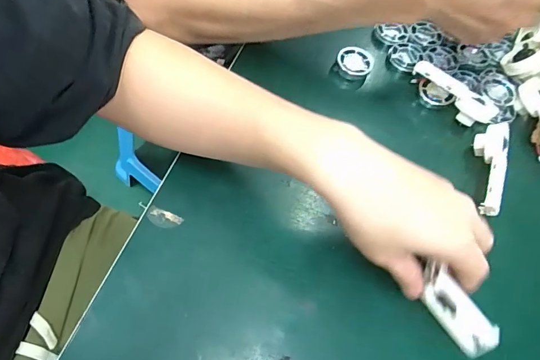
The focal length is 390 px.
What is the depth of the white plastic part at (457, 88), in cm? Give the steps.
Edges: (414, 66), (493, 119)
Physical size: about 9.8 cm
Size in the image = sqrt((493 - 414)^2 + (119 - 66)^2) = 95 px
Depth = focal length * physical size / size in the image = 390 * 9.8 / 95 = 40.2 cm
